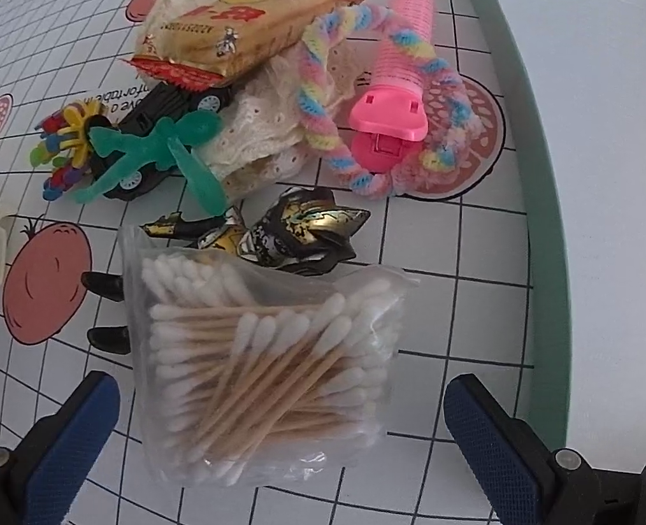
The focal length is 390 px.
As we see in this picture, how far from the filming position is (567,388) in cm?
9.5

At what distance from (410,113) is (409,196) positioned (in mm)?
33

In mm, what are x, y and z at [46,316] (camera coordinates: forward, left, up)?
(156, 134, -27)

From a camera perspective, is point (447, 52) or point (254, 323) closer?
point (254, 323)

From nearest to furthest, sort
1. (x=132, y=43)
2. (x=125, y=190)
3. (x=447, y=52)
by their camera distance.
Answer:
(x=125, y=190) → (x=447, y=52) → (x=132, y=43)

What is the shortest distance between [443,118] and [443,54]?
0.06 m

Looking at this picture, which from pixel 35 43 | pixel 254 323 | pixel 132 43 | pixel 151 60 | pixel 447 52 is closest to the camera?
pixel 254 323

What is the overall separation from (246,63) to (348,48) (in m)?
0.06

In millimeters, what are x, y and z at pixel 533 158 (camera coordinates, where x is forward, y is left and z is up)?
(128, -80, 38)

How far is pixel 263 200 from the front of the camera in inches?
6.16

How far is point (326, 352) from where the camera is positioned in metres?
0.09

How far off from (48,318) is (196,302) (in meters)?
0.11

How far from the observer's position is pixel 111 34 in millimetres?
211

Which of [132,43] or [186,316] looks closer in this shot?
[186,316]

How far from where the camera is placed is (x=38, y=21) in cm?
24.7

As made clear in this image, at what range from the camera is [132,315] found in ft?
0.36

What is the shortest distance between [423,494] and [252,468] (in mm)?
62

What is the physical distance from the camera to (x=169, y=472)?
111mm

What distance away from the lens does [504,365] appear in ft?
0.42

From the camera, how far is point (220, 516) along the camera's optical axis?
0.12m

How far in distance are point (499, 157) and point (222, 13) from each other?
0.399 ft

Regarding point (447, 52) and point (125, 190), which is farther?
point (447, 52)

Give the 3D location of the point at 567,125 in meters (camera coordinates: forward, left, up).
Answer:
(0.146, -0.113, 0.061)
